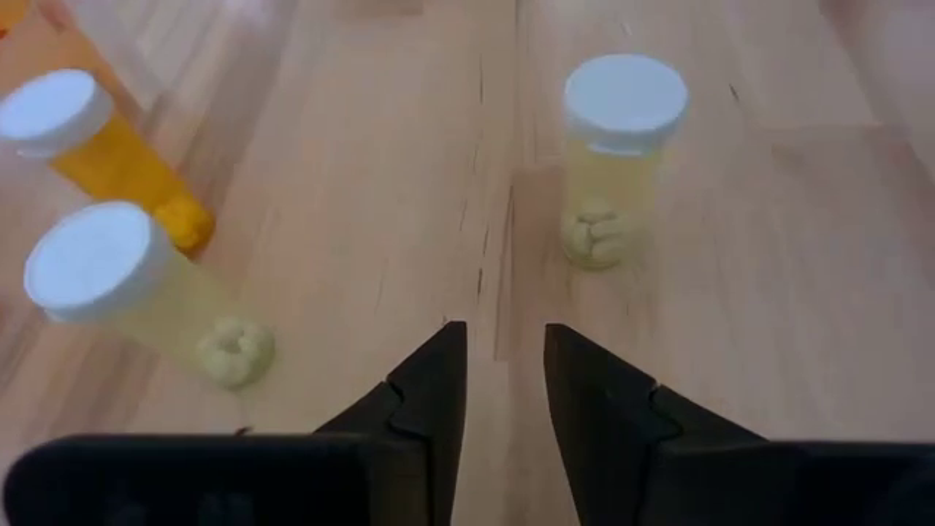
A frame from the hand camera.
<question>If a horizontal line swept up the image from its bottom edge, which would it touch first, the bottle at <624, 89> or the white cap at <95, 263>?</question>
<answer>the white cap</answer>
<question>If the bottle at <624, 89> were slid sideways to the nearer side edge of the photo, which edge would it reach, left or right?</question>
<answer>right</answer>
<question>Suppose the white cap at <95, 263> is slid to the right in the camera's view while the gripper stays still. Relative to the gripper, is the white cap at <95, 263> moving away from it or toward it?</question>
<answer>toward it</answer>
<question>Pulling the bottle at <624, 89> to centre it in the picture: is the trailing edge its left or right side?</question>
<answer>right</answer>
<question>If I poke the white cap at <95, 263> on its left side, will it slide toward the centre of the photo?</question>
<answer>yes</answer>
